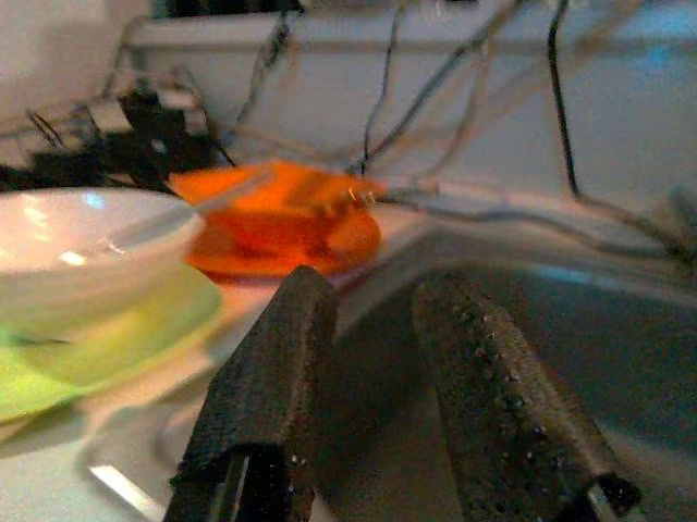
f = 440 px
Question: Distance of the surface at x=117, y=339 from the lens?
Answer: Approximately 10.2in.

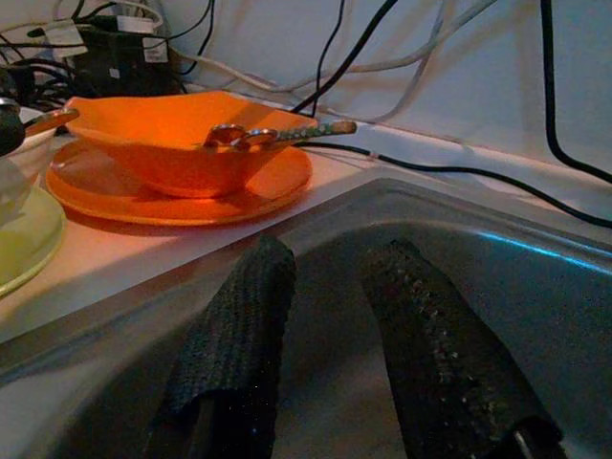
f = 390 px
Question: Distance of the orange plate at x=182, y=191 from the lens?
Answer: Approximately 11.6in.

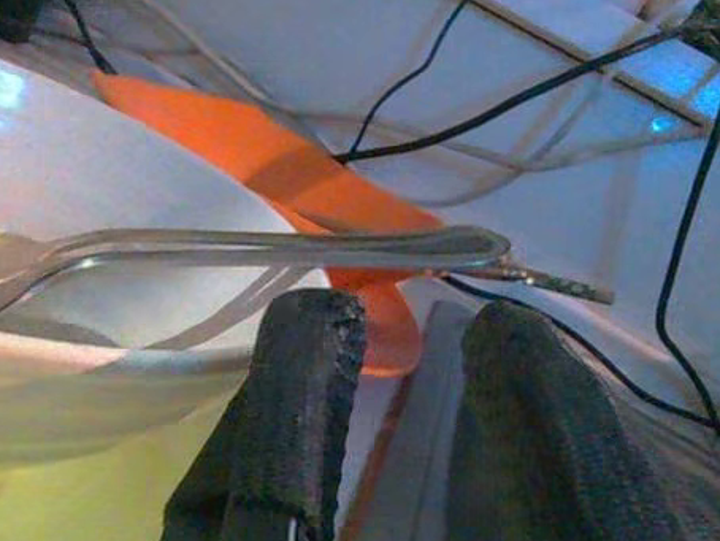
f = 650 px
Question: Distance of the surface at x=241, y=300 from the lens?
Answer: Approximately 7.3in.

